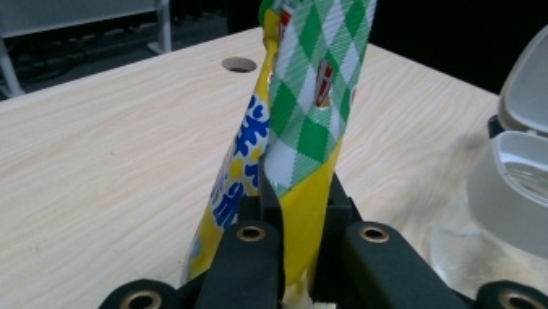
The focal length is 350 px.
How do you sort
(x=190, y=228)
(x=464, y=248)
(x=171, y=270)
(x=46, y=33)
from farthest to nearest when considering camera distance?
(x=46, y=33) → (x=464, y=248) → (x=190, y=228) → (x=171, y=270)

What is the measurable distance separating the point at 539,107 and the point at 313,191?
24.6cm

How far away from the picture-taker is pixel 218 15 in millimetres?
2469

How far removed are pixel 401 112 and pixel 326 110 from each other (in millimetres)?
410

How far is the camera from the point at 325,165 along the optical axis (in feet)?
0.24

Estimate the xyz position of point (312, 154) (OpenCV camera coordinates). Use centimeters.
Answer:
(0.8, 0.0, 7.4)

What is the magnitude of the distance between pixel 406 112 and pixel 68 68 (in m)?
1.74

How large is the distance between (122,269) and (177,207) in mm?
64

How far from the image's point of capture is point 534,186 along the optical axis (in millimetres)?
248

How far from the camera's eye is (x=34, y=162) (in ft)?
0.98

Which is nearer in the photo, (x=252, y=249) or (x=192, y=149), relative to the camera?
(x=252, y=249)

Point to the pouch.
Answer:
[308, 99]

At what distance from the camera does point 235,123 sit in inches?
15.06

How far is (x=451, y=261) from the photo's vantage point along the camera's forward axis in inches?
11.10

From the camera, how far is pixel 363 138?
1.300 ft

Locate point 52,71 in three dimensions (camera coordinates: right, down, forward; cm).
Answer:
(-106.4, -39.8, 164.1)

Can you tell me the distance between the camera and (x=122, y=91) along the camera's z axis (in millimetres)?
403

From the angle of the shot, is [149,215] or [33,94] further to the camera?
[33,94]
